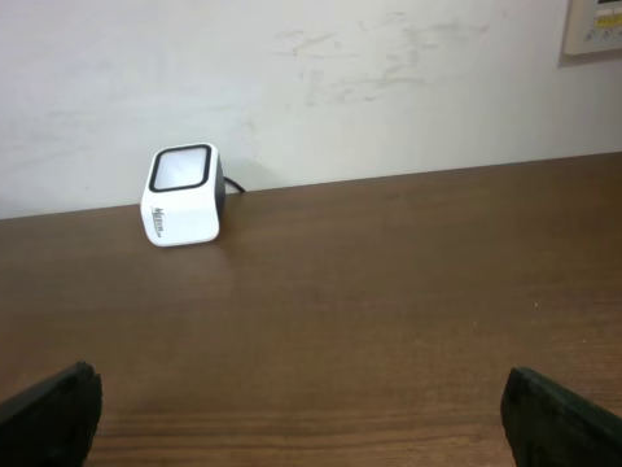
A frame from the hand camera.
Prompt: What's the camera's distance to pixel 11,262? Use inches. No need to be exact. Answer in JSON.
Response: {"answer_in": 21}

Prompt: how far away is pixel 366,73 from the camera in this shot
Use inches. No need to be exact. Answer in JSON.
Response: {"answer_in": 22}

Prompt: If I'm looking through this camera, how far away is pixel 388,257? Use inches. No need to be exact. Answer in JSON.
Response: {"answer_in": 17}

